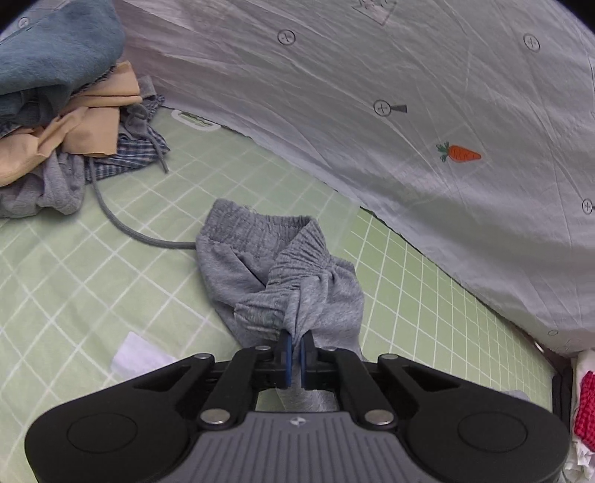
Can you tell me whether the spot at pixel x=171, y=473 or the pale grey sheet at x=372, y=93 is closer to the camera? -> spot at pixel x=171, y=473
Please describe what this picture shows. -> A black gripper is positioned over a grey garment on a green checked surface, with a pile of clothes to the left and a pale printed sheet hanging behind.
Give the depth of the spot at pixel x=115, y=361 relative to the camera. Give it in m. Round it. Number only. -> 0.18
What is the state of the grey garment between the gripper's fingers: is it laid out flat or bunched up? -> The grey garment is bunched up.
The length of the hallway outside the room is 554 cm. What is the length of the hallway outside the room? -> 554 cm
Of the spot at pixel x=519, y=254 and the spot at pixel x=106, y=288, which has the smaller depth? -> spot at pixel x=106, y=288
